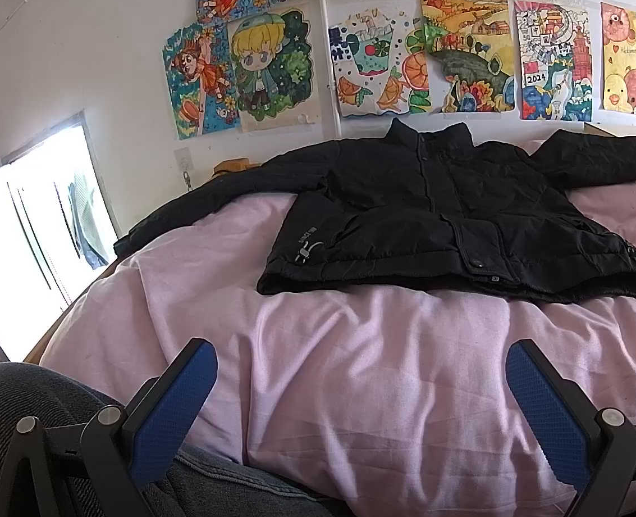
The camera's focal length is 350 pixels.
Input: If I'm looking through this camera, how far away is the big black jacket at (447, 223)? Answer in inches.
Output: 13.3 inches
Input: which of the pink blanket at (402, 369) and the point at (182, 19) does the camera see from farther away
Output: The point at (182, 19)
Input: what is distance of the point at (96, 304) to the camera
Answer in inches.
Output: 12.2 inches
